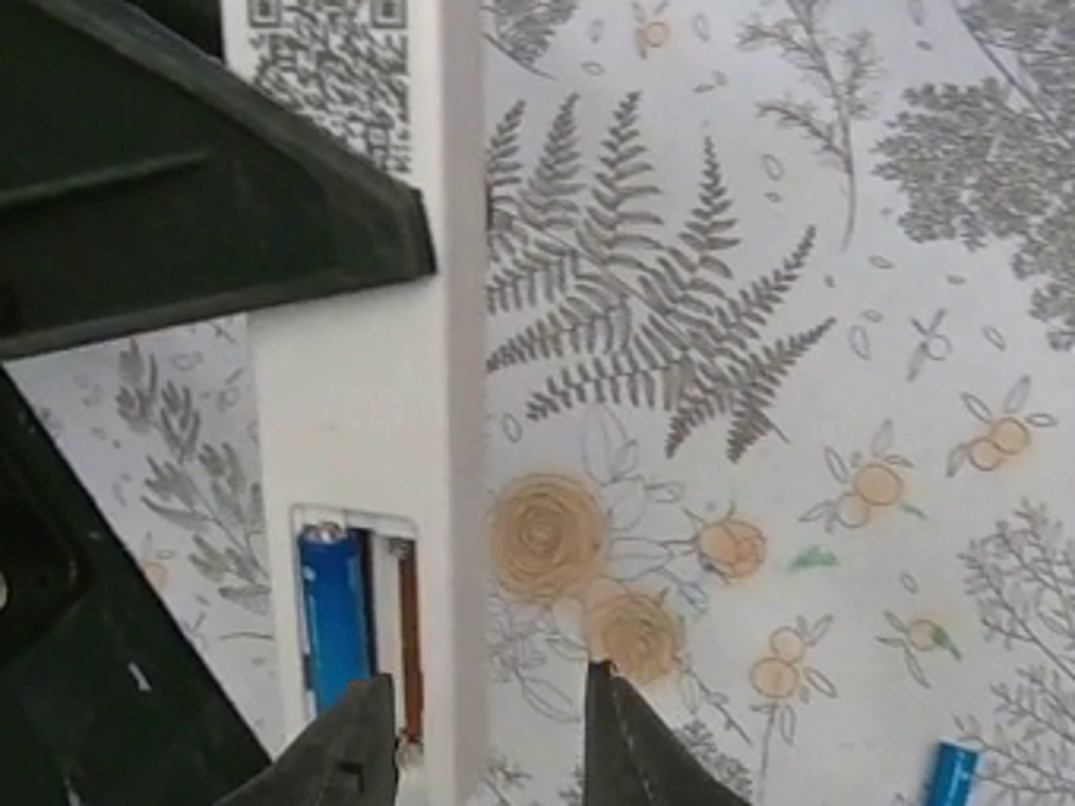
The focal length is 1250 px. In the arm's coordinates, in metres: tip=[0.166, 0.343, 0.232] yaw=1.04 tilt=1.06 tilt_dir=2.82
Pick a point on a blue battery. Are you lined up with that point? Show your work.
Blue battery: at (327, 551)
Where the gripper would land if it went straight down: (761, 716)
Gap right in the picture ~ -0.047 m
Gap up in the picture ~ 0.026 m
Picture right, in the arm's axes = (cos(yaw), sin(yaw)) = (cos(1.04), sin(1.04)) = (0.506, 0.862)
Picture up, in the arm's axes = (-sin(yaw), cos(yaw)) = (-0.862, 0.506)
Move = gap right * picture right + gap up * picture up = -0.047 * (0.506, 0.862) + 0.026 * (-0.862, 0.506) = (-0.046, -0.027) m
Target = tip + move = (0.166, 0.343) + (-0.046, -0.027) = (0.120, 0.316) m
Length of the move = sqrt((-0.046)**2 + (-0.027)**2) = 0.053 m
Lined up (within 0.02 m)? 0.053 >= 0.02, so no
